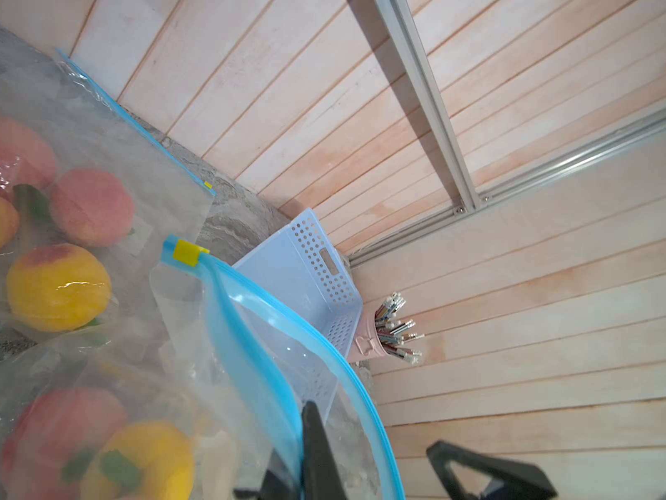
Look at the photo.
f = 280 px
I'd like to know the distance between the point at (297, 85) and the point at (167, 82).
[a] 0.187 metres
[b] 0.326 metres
[a]
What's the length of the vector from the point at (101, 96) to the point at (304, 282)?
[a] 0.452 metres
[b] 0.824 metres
[a]
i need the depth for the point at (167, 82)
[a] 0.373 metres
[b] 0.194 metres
[a]
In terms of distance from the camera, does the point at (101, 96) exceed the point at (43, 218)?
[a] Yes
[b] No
[a]
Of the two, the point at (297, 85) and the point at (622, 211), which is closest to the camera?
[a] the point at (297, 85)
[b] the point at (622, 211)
[a]
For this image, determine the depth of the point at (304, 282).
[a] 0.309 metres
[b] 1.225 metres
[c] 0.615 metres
[c]
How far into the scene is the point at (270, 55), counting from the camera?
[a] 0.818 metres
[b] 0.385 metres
[b]
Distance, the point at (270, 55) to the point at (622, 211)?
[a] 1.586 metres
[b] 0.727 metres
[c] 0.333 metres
[b]
